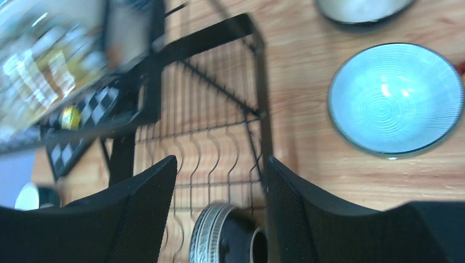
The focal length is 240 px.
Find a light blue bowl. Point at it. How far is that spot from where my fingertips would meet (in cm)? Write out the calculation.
Where the fingertips would meet: pixel (220, 161), depth ≈ 14.9 cm
Light blue bowl: pixel (396, 97), depth ≈ 26.2 cm
Forward = object depth - fingertip depth = 26.2 - 14.9 = 11.3 cm
Right of the fingertips ≈ 19.2 cm
Down from the fingertips ≈ -5.7 cm
Total distance = √(forward² + right² + down²) = √(11.3² + 19.2² + (-5.7)²) = 23.0 cm
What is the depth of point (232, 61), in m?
0.422
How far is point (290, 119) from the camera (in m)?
0.352
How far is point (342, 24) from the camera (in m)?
0.283
